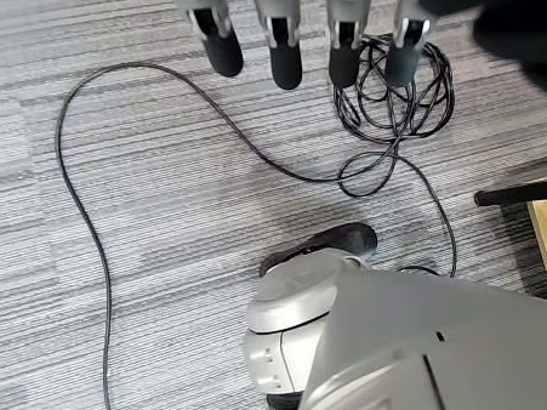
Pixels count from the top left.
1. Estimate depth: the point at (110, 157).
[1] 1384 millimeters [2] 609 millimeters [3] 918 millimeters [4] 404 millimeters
[2] 609 millimeters
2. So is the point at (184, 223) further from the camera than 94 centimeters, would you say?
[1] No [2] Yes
[1] No
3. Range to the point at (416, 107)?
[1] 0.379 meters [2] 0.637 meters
[2] 0.637 meters
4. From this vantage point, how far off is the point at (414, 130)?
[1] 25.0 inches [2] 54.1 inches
[1] 25.0 inches
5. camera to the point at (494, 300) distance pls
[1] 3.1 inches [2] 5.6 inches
[2] 5.6 inches
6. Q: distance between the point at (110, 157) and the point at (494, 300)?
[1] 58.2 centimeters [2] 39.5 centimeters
[1] 58.2 centimeters
